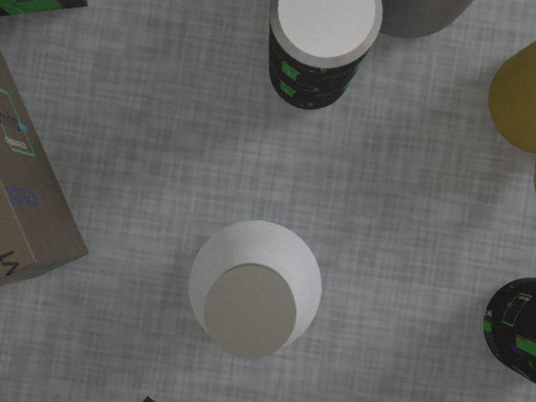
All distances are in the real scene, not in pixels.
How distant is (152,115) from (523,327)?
25.7 cm

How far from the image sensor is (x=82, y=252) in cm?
44.8

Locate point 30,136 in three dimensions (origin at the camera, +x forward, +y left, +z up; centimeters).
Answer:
(44.7, 14.7, 4.0)

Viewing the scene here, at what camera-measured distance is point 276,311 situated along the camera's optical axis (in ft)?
0.763

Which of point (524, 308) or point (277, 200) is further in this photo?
point (277, 200)

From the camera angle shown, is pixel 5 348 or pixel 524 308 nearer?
pixel 524 308

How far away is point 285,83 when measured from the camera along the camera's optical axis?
1.337 feet

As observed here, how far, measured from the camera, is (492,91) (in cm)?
46.0

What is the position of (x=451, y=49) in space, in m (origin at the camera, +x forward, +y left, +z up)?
(0.468, -0.119, 0.098)

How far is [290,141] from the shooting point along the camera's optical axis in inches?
18.34

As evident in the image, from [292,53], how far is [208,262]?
10.6cm

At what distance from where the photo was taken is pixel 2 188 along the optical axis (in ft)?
1.177

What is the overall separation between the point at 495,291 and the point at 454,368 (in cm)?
5.5

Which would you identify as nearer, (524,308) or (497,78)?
(524,308)

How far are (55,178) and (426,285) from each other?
24.8 cm

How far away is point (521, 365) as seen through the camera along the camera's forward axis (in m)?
0.397

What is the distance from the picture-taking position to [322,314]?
0.463 metres
